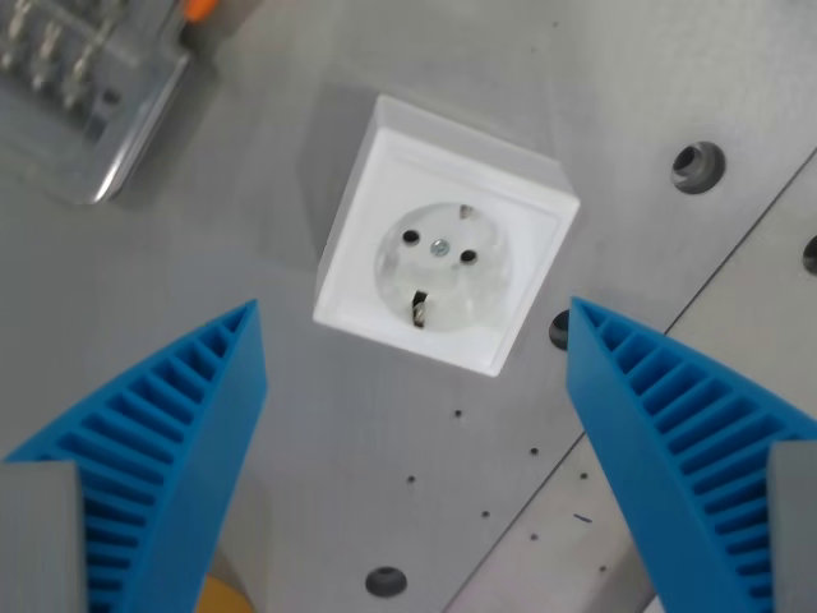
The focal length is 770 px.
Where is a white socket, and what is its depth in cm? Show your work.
Location: (455, 217)
Endpoints: (406, 348), (484, 135)
Apparent size = √((484 - 406)² + (348 - 135)²) = 227 px
Actual size ≈ 7.3 cm
Distance from the camera = focal length · actual size / apparent size = 770 · 7.3 / 227 = 24.8 cm
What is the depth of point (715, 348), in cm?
29.5
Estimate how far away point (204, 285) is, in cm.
27.5
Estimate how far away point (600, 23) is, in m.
0.243
